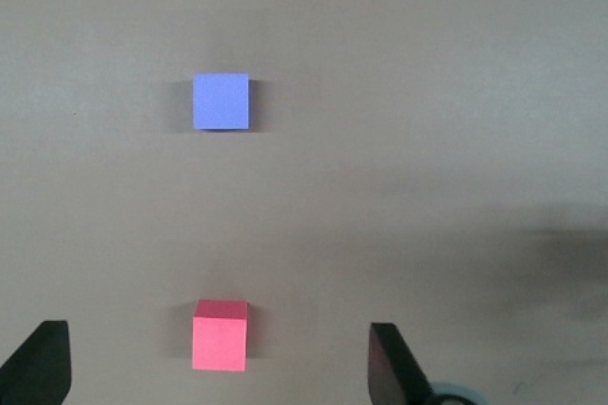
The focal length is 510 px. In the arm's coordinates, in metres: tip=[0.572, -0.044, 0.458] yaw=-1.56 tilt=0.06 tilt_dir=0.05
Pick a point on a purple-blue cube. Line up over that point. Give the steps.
Purple-blue cube: pixel (222, 94)
Going straight down, the gripper lands at: (244, 201)
Gap right in the picture ≈ -0.021 m
Gap up in the picture ≈ 0.124 m
Picture right, in the arm's axes = (cos(yaw), sin(yaw)) = (cos(-1.56), sin(-1.56)) = (0.011, -1.000)
Picture up, in the arm's axes = (-sin(yaw), cos(yaw)) = (1.000, 0.011)
Move = gap right · picture right + gap up · picture up = -0.021 · (0.011, -1.000) + 0.124 · (1.000, 0.011) = (0.124, 0.022) m
Target = tip + move = (0.572, -0.044) + (0.124, 0.022) = (0.696, -0.022) m
Distance to move = √(0.124² + 0.022²) = 0.126 m
Already lined up (within 0.02 m)? 0.126 ≥ 0.02, so no
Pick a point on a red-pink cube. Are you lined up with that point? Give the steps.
Red-pink cube: pixel (218, 332)
Going straight down, the gripper lands at: (244, 201)
Gap right in the picture ≈ -0.032 m
Gap up in the picture ≈ -0.145 m
Picture right, in the arm's axes = (cos(yaw), sin(yaw)) = (cos(-1.56), sin(-1.56)) = (0.011, -1.000)
Picture up, in the arm's axes = (-sin(yaw), cos(yaw)) = (1.000, 0.011)
Move = gap right · picture right + gap up · picture up = -0.032 · (0.011, -1.000) + (-0.145) · (1.000, 0.011) = (-0.145, 0.030) m
Target = tip + move = (0.572, -0.044) + (-0.145, 0.030) = (0.427, -0.014) m
Distance to move = √((-0.145)² + 0.030²) = 0.148 m
Lined up (within 0.02 m)? 0.148 ≥ 0.02, so no
